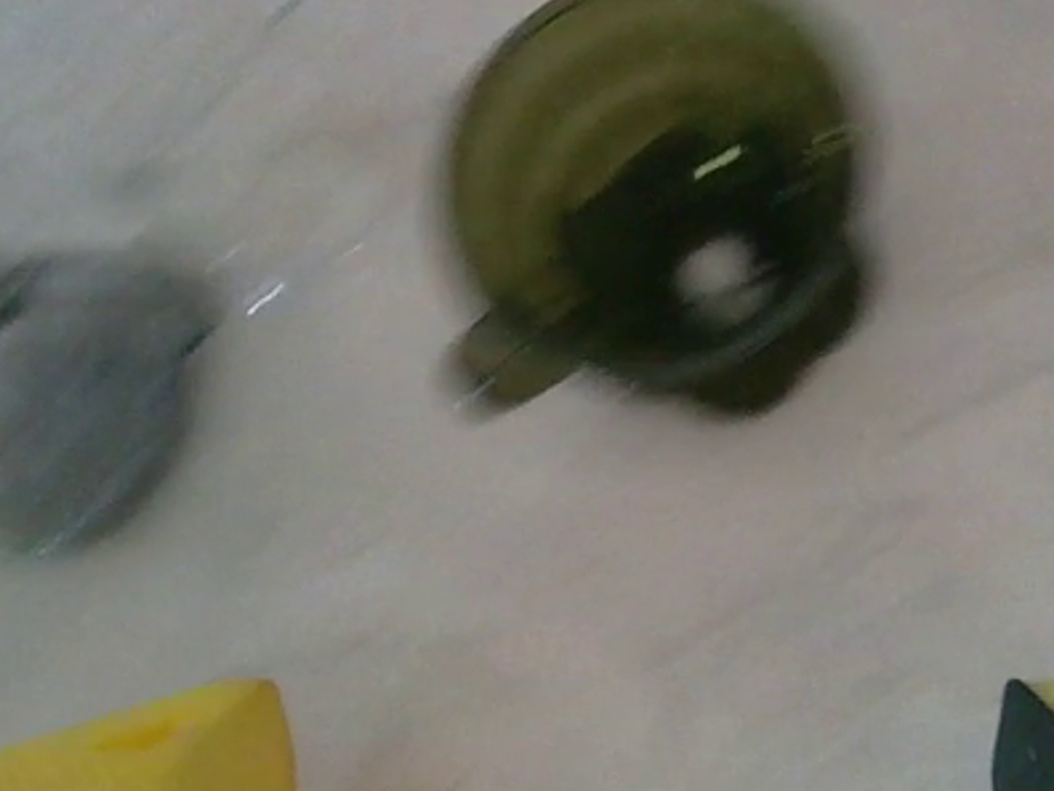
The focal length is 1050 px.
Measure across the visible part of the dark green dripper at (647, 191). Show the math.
Real span: about 9.8 cm
Opposite edges: (451, 198), (852, 184)
Span in the image = sqrt((852 - 451)^2 + (198 - 184)^2) = 401 px
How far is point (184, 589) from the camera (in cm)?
34.8
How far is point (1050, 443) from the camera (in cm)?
28.3
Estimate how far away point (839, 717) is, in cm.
28.1
